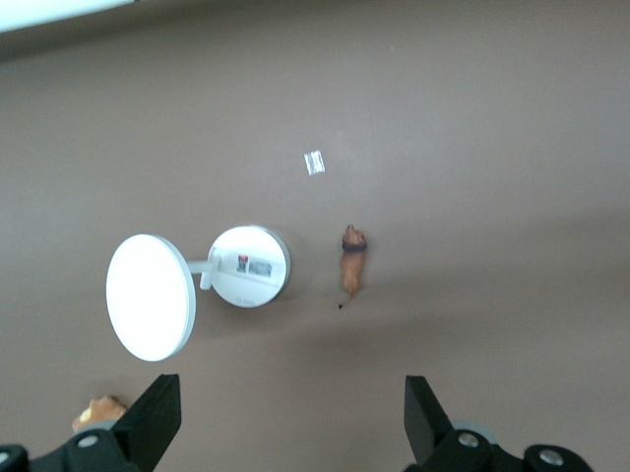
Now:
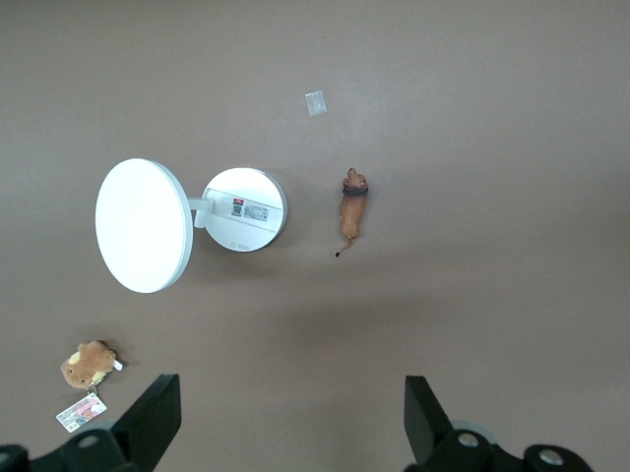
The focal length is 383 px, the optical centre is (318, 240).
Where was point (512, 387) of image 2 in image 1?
[524, 437]
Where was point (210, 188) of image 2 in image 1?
[215, 247]
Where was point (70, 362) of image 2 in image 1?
[81, 419]
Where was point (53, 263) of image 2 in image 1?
[67, 320]
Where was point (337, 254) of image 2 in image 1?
[340, 306]
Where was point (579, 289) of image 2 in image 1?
[584, 334]
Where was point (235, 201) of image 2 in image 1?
[240, 258]
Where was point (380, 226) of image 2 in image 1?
[381, 277]
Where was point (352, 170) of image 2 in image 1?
[350, 227]
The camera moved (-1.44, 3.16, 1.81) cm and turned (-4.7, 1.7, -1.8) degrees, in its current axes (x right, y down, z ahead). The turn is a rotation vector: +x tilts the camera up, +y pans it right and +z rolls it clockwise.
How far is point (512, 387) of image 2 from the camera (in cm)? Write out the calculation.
Same point in image 1: (524, 437)
Lens distortion: small
Without the rotation = (524, 437) rotated by (4.7, -1.7, 1.8) degrees = (497, 402)
Parallax in x = 497 - 512 = -15 px
Pixels from centre = 497 - 318 = 179 px
Depth = (focal length * move right - pixels from centre * move ahead) / parallax = (383 * (-1.44) - 179 * 1.81) / (-15) = (-551.52 - 323.99) / (-15) = -875.51 / (-15) = 58.4 cm
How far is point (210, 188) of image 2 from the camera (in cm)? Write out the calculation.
Same point in image 1: (215, 247)
Lens distortion: small
Without the rotation = (215, 247) rotated by (4.7, -1.7, 1.8) degrees = (203, 212)
Parallax in y = 212 - 188 = 24 px
Pixels from centre = 212 - 240 = -28 px
Depth = (focal length * move down - pixels from centre * move ahead) / parallax = (383 * 3.16 - (-28) * 1.81) / 24 = (1210.28 - (-50.68)) / 24 = 1260.96 / 24 = 52.5 cm
